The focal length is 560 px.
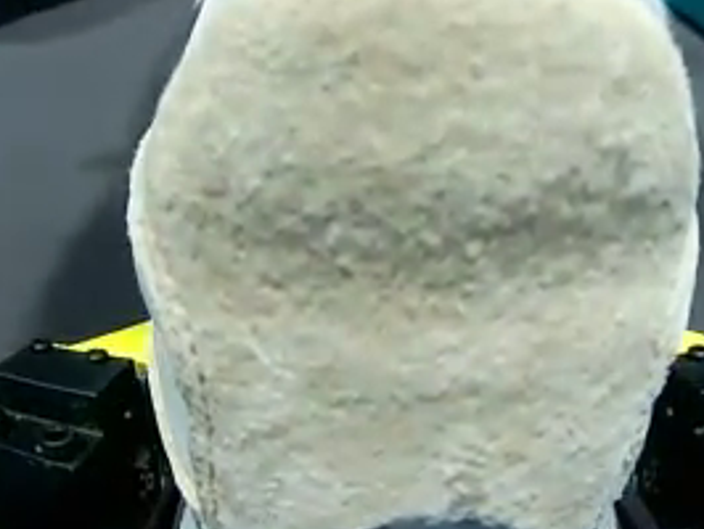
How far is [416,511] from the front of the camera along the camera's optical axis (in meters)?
0.055

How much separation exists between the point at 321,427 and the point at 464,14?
0.040 metres

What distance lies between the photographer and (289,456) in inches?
2.18

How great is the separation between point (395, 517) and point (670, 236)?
40 millimetres

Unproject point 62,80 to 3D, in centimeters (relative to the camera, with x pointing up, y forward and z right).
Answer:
(10.0, 29.6, -17.9)

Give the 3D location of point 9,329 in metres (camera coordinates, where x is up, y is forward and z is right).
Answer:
(-0.028, 0.160, -0.111)

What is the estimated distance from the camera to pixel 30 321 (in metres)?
0.163

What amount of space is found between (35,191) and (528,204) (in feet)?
0.743

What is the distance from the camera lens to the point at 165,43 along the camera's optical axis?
0.332m

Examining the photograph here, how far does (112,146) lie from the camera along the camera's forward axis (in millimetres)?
241

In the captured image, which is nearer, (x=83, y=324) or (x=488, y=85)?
(x=488, y=85)

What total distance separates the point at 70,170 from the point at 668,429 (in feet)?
0.781

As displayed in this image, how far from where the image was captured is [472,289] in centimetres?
4.9

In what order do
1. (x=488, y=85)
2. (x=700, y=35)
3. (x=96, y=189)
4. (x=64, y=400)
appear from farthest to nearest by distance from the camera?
(x=700, y=35) > (x=96, y=189) > (x=64, y=400) > (x=488, y=85)

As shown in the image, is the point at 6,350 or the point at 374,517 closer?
the point at 374,517

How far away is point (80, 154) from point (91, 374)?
0.185 m

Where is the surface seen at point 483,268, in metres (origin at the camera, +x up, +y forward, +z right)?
(-0.001, 0.049, 0.011)

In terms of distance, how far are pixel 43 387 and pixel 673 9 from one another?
1.605 feet

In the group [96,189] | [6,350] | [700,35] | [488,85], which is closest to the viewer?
[488,85]

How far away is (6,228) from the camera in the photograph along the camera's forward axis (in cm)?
19.6

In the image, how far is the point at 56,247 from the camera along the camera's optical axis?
190mm

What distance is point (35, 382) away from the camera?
0.078m

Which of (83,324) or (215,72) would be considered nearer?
(215,72)
